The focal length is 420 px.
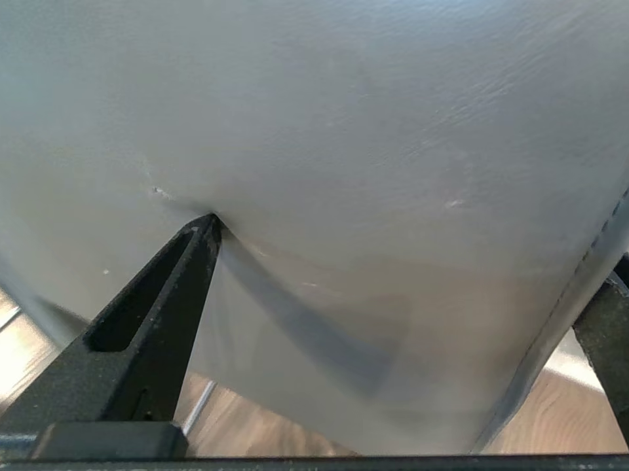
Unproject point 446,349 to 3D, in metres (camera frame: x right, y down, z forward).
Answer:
(0.036, 0.031, 0.111)

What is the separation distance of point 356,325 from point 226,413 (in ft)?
2.352

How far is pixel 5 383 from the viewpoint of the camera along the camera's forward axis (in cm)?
83.0

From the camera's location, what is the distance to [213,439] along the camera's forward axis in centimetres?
73.0

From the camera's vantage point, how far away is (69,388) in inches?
2.68

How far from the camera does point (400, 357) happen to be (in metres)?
0.123

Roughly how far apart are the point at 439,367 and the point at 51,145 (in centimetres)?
13.3

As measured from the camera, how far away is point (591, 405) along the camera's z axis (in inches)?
27.87

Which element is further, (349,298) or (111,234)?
(111,234)

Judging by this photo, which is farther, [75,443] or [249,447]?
[249,447]

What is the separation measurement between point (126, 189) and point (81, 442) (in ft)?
0.281

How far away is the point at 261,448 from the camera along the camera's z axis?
716mm

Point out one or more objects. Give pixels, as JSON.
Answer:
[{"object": "leather", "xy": [347, 131]}]

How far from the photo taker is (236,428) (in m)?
0.739

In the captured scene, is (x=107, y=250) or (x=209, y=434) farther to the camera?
(x=209, y=434)

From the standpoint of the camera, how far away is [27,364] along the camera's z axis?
0.847 meters

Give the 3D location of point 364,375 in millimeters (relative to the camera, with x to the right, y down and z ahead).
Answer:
(17, 47, 140)
